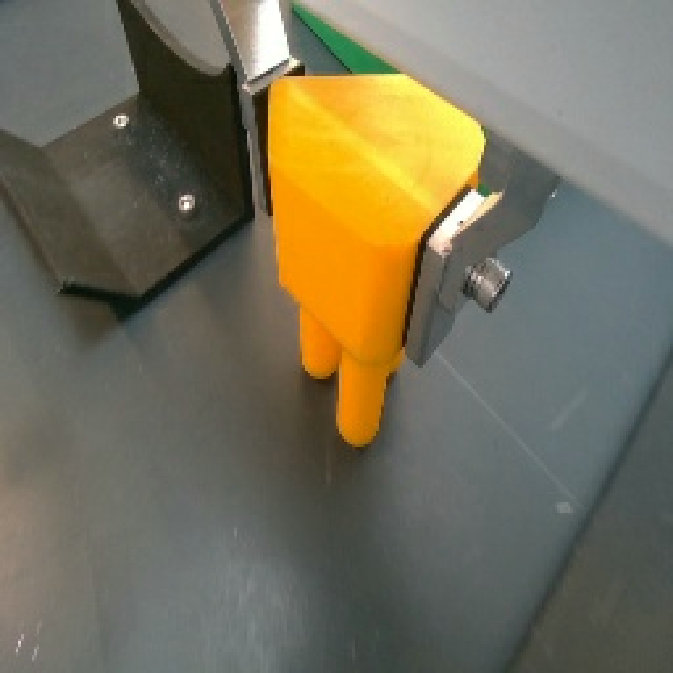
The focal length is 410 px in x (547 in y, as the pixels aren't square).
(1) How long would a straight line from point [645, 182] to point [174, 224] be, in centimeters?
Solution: 22.3
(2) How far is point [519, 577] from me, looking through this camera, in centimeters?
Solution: 17.1
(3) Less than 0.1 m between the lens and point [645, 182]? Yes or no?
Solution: yes
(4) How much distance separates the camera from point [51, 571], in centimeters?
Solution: 16.3
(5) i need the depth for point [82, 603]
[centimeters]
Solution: 15.9
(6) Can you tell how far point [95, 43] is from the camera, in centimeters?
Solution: 31.6
